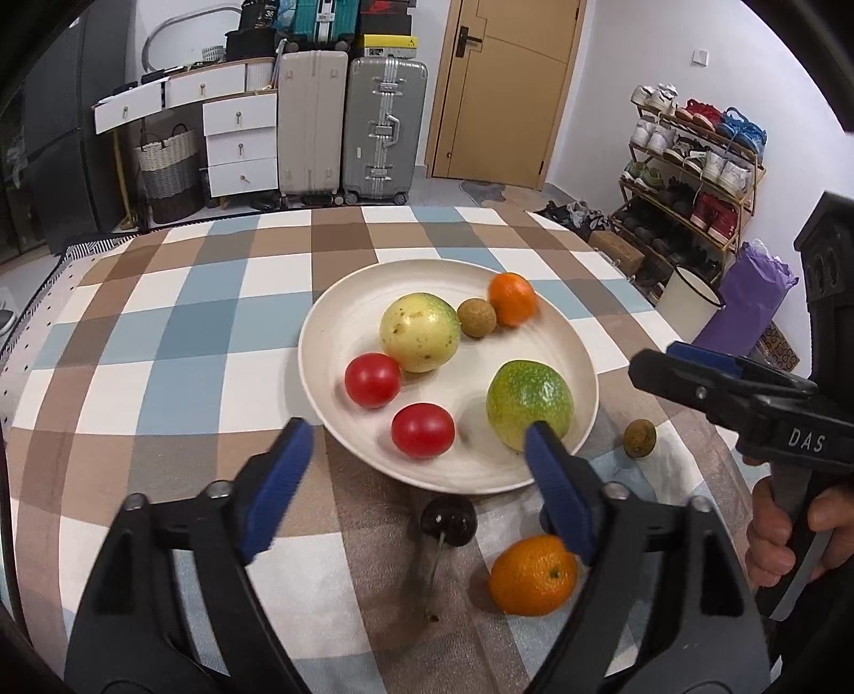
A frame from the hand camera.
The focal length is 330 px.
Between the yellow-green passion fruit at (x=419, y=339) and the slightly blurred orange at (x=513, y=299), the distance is 3.6 inches.
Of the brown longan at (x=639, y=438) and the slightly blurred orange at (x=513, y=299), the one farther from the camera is the slightly blurred orange.
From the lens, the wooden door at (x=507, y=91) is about 64.1 inches away.
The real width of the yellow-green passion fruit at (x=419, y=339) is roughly 1.9 inches.
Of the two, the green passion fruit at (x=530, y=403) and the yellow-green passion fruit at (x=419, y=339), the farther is the yellow-green passion fruit.
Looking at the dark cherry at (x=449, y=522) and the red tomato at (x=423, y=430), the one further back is the red tomato.
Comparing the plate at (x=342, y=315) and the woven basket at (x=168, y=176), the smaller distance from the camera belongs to the plate.
